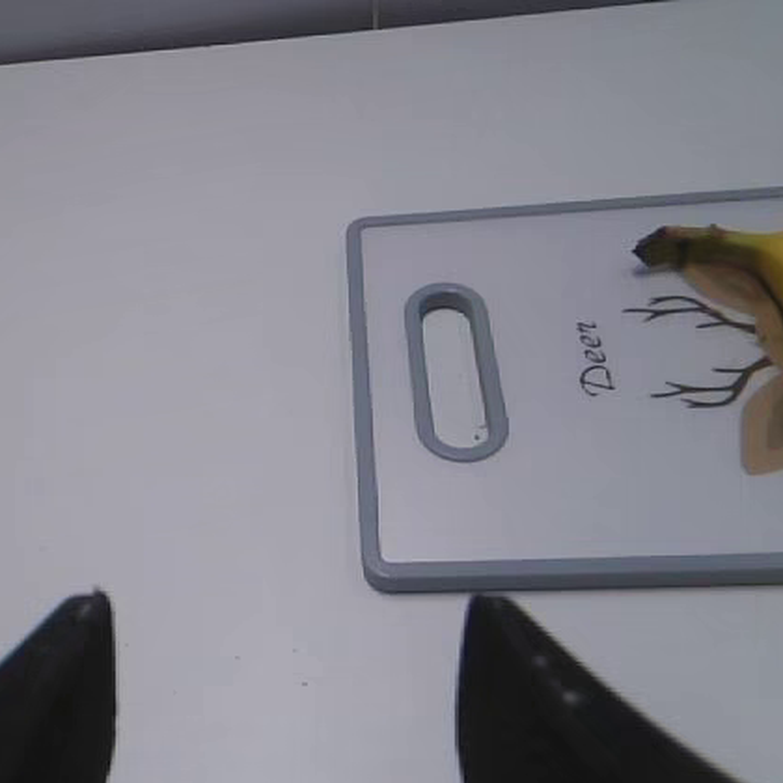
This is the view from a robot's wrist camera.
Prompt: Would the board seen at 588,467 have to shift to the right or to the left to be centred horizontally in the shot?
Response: left

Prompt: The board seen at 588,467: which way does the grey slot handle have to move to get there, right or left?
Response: right

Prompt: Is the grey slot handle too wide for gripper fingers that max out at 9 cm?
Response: no

